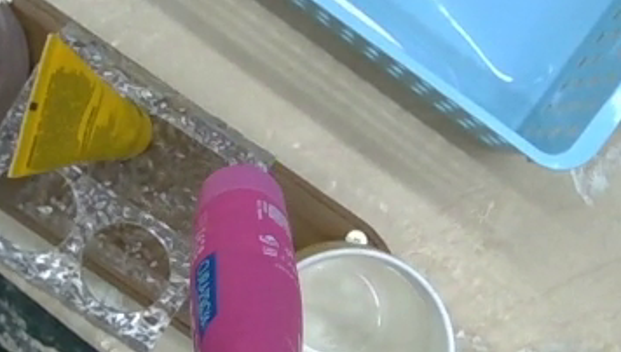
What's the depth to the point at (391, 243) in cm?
41.7 centimeters
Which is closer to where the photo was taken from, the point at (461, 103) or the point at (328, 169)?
the point at (461, 103)
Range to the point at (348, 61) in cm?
41.6 centimeters
